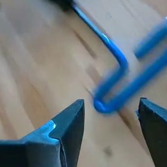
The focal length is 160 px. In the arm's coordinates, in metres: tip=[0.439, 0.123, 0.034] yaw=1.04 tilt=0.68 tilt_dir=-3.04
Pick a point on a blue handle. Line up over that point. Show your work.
Blue handle: at (154, 71)
Where the gripper would land: (129, 105)
Error right in the picture ≈ 0.024 m
Error up in the picture ≈ 0.029 m
Picture right, in the arm's axes = (cos(yaw), sin(yaw)) = (cos(1.04), sin(1.04)) = (0.506, 0.862)
Picture up, in the arm's axes = (-sin(yaw), cos(yaw)) = (-0.862, 0.506)
Move = error right × picture right + error up × picture up = 0.024 × (0.506, 0.862) + 0.029 × (-0.862, 0.506) = (-0.013, 0.035) m
Goal = tip + move = (0.439, 0.123) + (-0.013, 0.035) = (0.426, 0.158) m
Length of the move = √((-0.013)² + 0.035²) = 0.037 m
Lined up to begin with (within 0.02 m)? 0.037 ≥ 0.02, so no
